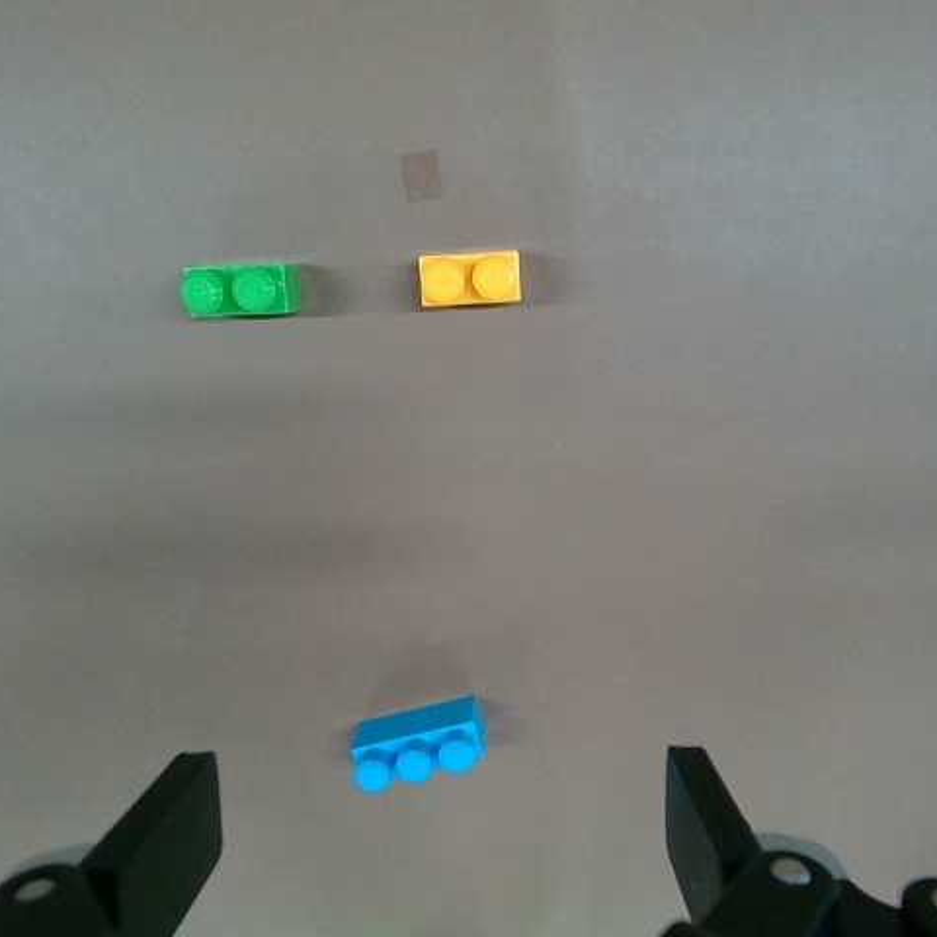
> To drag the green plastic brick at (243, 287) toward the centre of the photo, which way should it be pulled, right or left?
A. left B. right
B
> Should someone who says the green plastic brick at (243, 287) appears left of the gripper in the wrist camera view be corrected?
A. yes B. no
B
